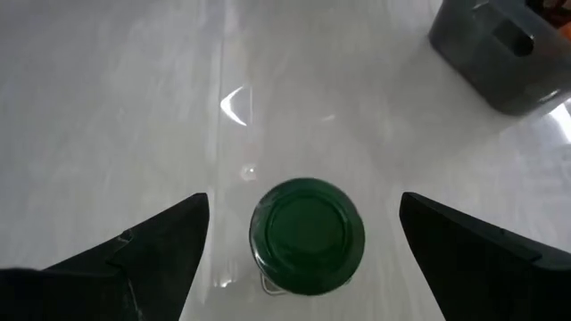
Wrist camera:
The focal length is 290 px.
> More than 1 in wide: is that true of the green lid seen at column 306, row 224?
yep
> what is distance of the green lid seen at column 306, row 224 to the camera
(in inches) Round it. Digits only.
4
